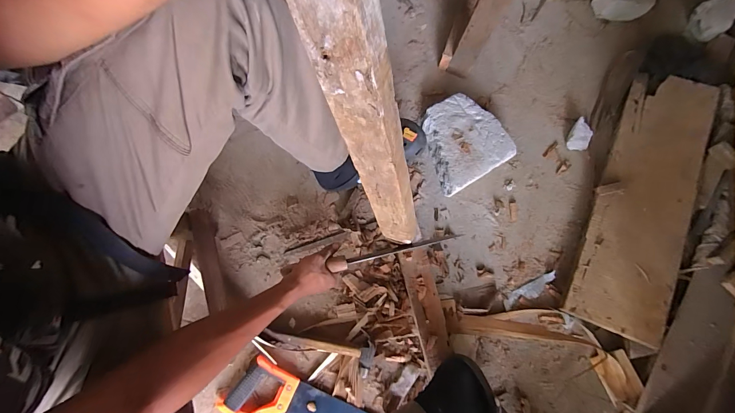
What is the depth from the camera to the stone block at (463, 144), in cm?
77.3
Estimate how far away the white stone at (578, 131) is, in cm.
80.0
